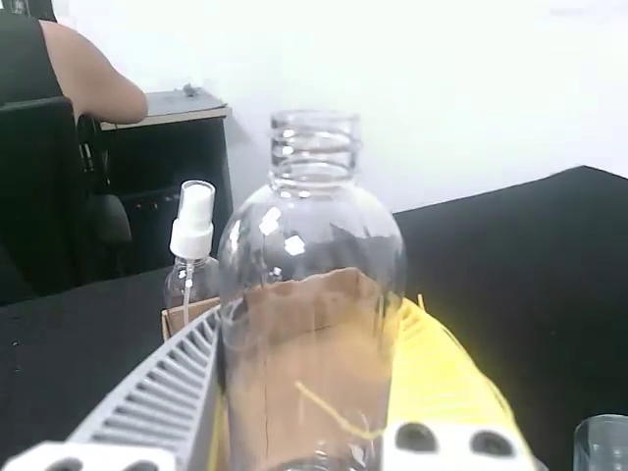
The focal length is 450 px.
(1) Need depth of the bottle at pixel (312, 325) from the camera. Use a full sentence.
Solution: The camera is separated from the bottle at pixel (312, 325) by 9.2 cm.
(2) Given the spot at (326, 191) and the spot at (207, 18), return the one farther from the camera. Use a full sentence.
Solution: As for the spot at (326, 191) and the spot at (207, 18), the farther away is the spot at (207, 18).
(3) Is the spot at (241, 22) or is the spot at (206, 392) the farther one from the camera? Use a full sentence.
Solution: Of the spot at (241, 22) and the spot at (206, 392), the more distant from the viewpoint is the spot at (241, 22).
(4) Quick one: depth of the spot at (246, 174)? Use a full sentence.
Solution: The picture puts the spot at (246, 174) at a depth of 174.3 cm.
